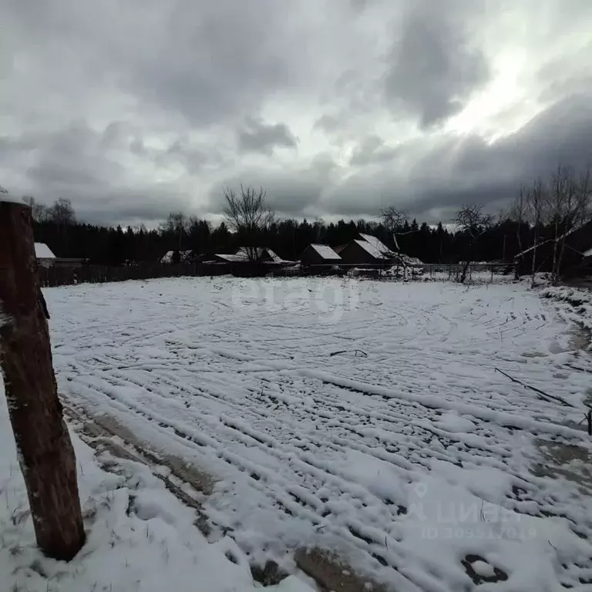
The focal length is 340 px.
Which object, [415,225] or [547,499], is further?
[415,225]

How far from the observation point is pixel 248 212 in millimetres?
38781

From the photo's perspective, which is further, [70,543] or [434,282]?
[434,282]

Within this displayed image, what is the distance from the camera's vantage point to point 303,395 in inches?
200

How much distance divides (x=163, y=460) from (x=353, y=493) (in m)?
1.97

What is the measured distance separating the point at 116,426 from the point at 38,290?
2.84m

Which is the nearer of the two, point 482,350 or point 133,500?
point 133,500

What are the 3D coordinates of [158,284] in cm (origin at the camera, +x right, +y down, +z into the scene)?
(-877, -71, 2167)

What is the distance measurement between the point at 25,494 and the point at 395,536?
3037 millimetres

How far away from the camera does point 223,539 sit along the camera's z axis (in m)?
2.52

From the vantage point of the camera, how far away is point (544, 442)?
3.78 metres

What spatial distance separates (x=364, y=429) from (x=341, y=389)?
1.23m

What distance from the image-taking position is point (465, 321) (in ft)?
33.4

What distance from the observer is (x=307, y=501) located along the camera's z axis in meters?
2.93

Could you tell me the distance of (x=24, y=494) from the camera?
284cm

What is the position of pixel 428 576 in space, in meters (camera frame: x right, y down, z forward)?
(0.87, 1.84, 2.23)

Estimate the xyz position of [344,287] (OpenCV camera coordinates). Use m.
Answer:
(2.95, -0.54, 20.81)

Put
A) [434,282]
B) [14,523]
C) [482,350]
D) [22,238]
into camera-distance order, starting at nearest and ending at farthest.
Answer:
[22,238], [14,523], [482,350], [434,282]

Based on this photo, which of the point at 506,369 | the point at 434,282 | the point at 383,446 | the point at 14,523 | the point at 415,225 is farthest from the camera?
the point at 415,225

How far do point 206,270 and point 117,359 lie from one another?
91.2 feet

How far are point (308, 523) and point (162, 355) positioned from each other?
210 inches

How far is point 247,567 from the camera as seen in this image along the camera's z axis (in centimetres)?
230

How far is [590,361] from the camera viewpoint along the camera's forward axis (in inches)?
246
